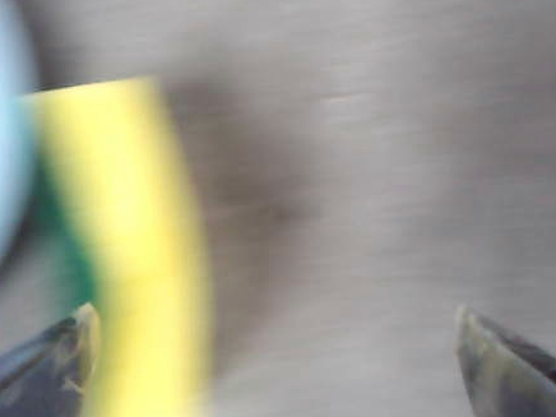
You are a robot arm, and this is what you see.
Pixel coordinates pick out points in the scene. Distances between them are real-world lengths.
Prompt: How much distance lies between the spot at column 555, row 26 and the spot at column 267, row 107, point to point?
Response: The distance separating the spot at column 555, row 26 and the spot at column 267, row 107 is roughly 4.4 in.

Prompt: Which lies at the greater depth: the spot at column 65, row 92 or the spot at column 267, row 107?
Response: Out of the spot at column 65, row 92 and the spot at column 267, row 107, the one further from the camera is the spot at column 267, row 107.

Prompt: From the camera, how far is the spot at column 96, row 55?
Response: Seen from the camera, the spot at column 96, row 55 lies at a depth of 8.6 in.

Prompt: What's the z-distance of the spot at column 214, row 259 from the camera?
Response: The distance between the lens and the spot at column 214, row 259 is 8.3 in.

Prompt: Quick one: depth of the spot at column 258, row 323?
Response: From where the picture was taken, the spot at column 258, row 323 is about 8.2 in away.

